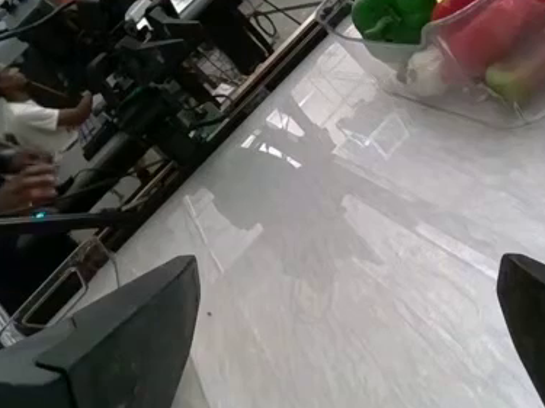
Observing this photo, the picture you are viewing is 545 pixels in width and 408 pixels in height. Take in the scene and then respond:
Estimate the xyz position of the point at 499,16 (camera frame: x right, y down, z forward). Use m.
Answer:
(0.159, -0.132, 0.317)

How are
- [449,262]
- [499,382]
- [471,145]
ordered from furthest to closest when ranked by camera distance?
[471,145] > [449,262] > [499,382]

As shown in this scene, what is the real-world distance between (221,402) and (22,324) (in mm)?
553

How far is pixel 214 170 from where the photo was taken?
72.2 cm

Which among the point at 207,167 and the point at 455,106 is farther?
the point at 207,167

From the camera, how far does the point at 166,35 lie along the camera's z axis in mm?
641

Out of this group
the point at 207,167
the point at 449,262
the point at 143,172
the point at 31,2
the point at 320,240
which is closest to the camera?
the point at 449,262

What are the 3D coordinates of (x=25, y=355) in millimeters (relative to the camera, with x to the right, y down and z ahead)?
(-33, 20, 65)

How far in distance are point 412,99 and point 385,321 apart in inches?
9.28

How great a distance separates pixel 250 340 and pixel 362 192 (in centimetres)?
15.9

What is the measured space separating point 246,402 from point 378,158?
0.238 m

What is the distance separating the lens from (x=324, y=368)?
315 mm

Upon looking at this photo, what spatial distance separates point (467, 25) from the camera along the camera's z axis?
12.88 inches

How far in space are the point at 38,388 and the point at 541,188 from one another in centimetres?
30.4

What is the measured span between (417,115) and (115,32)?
0.419 meters

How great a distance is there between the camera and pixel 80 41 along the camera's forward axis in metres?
0.608

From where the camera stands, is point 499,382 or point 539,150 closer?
point 499,382

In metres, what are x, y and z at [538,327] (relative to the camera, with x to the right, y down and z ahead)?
(0.051, 0.024, 0.087)

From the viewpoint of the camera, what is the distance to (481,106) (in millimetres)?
357

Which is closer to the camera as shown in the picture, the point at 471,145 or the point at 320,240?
the point at 471,145

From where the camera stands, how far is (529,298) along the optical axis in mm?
90

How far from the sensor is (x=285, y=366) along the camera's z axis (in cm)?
34.1

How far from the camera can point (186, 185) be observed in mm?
762
